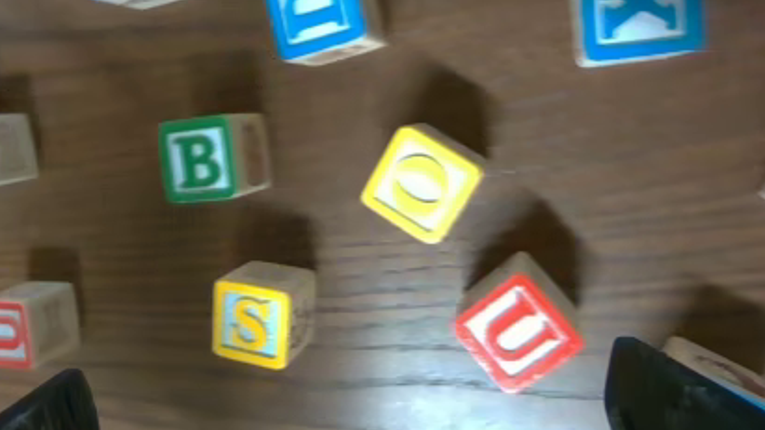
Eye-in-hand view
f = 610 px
the red-faced block @ (516, 319) from gripper fingertips - 0.112 m
the yellow block @ (425, 177) left/right of gripper - Right
fingertip plane to the yellow block @ (425, 177) - 0.105 m
